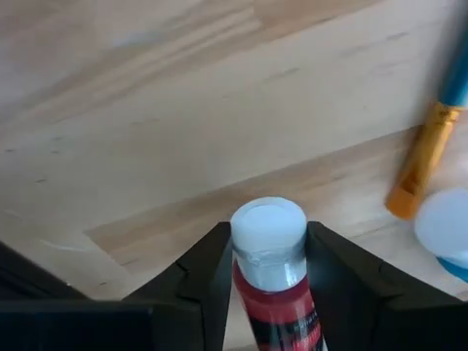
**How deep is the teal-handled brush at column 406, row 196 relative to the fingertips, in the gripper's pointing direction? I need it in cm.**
1.6 cm

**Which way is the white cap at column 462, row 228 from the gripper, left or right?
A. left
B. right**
B. right

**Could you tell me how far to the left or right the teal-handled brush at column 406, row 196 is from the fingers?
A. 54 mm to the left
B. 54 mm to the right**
B. 54 mm to the right

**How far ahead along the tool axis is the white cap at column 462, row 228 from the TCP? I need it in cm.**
0.5 cm

